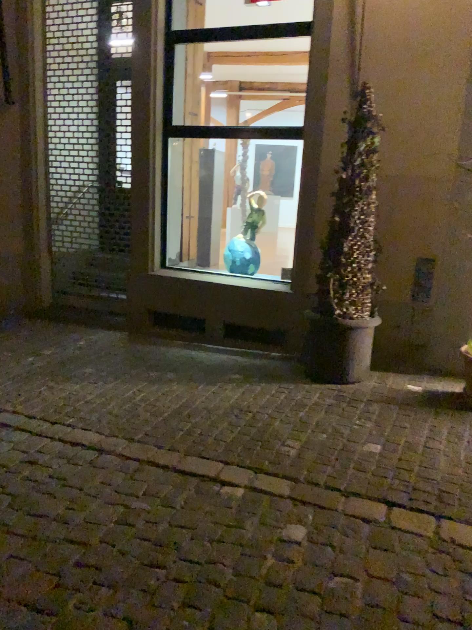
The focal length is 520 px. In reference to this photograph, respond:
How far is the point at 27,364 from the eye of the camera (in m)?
4.45

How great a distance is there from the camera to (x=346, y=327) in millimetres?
3920

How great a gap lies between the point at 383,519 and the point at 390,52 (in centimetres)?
343

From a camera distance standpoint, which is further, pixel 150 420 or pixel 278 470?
pixel 150 420

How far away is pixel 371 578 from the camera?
79.6 inches

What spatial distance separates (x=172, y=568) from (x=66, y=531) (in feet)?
1.77

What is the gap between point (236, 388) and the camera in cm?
386

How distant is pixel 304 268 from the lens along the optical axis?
15.3 feet

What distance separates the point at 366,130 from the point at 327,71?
85 cm

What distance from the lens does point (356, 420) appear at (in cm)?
335

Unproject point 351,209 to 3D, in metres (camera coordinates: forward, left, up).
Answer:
(3.87, -0.87, 0.73)

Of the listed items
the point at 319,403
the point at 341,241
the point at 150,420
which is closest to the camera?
the point at 150,420

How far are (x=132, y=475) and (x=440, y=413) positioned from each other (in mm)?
2032

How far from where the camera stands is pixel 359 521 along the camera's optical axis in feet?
7.81

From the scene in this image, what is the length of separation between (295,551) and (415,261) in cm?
278

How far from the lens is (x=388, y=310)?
4.39 metres

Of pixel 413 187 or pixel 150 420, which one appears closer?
pixel 150 420

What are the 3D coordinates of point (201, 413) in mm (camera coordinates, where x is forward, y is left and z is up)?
(3490, 224, -706)

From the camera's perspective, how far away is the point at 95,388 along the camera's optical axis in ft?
12.8

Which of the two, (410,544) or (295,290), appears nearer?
(410,544)

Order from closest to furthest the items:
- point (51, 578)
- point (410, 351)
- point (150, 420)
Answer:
point (51, 578), point (150, 420), point (410, 351)

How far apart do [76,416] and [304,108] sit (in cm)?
307

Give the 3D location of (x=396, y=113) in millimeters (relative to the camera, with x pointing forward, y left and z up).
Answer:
(4102, -1267, 1535)
